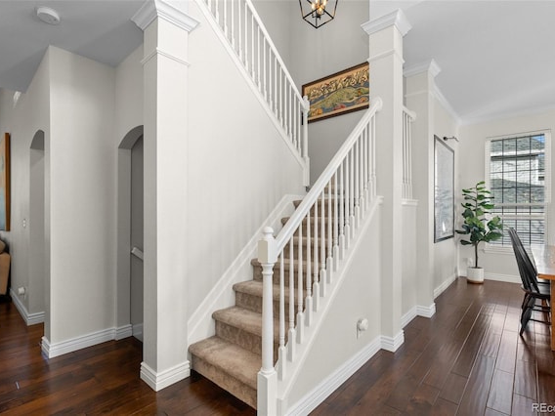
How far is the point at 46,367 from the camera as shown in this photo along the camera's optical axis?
2461 mm

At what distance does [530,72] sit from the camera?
3.72 metres

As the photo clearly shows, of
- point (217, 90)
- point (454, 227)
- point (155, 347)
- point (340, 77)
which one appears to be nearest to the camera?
point (155, 347)

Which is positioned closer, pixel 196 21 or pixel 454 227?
pixel 196 21

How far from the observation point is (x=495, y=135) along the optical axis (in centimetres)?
525

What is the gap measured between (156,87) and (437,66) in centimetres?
323

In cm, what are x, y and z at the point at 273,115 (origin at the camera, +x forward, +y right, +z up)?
(313, -5, 96)

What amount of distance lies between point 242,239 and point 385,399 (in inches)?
65.0

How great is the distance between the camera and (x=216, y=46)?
258cm

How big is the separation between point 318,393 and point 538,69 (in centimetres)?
449

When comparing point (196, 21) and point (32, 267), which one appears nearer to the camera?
point (196, 21)

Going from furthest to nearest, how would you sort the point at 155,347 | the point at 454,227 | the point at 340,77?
the point at 454,227, the point at 340,77, the point at 155,347

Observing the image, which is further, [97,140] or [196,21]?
[97,140]

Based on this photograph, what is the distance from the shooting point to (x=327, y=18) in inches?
170

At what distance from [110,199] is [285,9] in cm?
390

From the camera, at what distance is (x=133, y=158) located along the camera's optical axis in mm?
3123

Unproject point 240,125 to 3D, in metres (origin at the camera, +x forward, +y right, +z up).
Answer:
(2.80, -0.34, 0.77)

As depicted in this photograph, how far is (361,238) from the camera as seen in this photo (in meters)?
2.47

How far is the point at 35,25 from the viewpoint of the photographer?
238cm

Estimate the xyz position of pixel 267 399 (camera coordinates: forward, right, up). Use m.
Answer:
(1.65, -0.06, -1.06)

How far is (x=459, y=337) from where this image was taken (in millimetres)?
2876

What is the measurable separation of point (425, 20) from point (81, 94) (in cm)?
326

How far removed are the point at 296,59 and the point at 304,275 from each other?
3.66 meters
